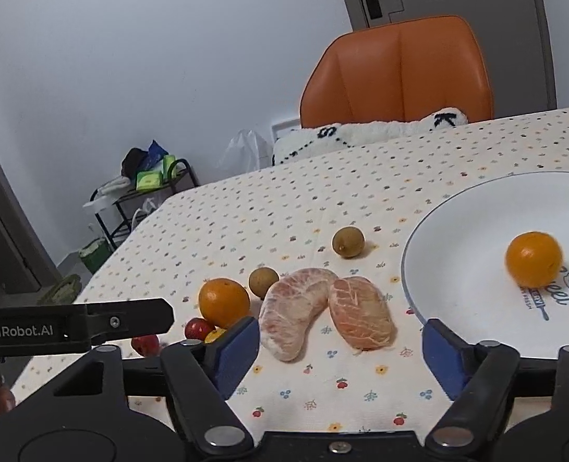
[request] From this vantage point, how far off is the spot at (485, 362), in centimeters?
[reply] 7.9
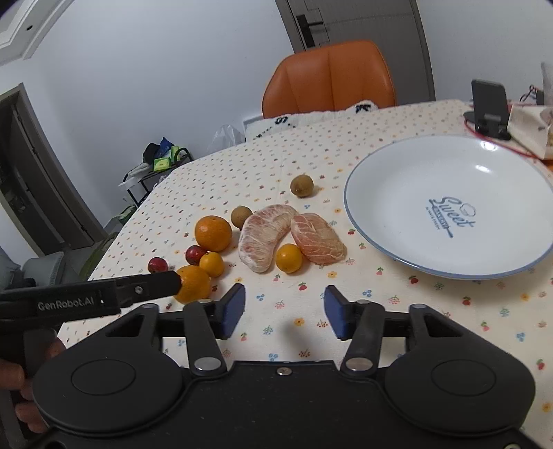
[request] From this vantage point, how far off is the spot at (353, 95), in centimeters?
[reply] 71.6
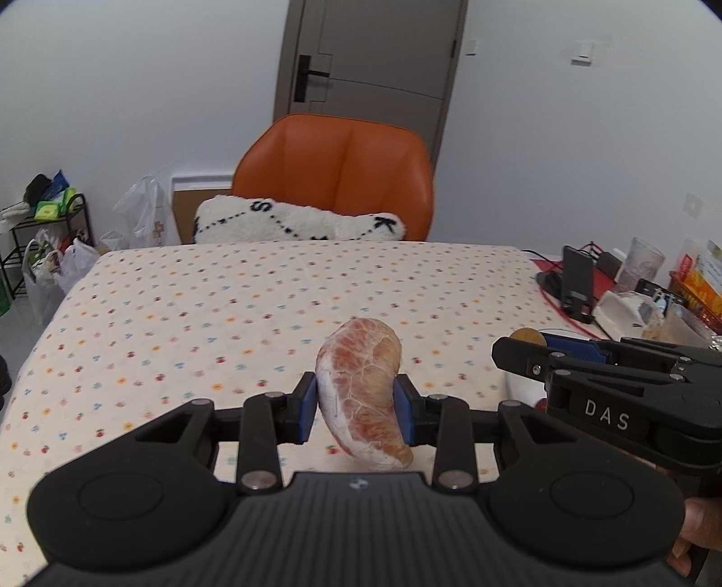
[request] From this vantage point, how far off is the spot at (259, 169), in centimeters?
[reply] 72.6
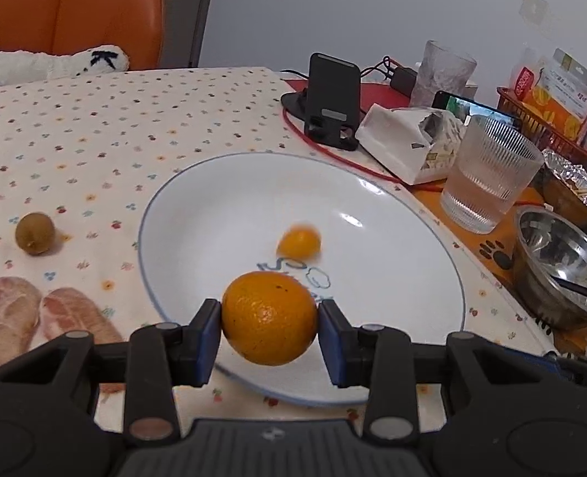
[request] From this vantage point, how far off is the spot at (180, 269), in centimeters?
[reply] 23.7
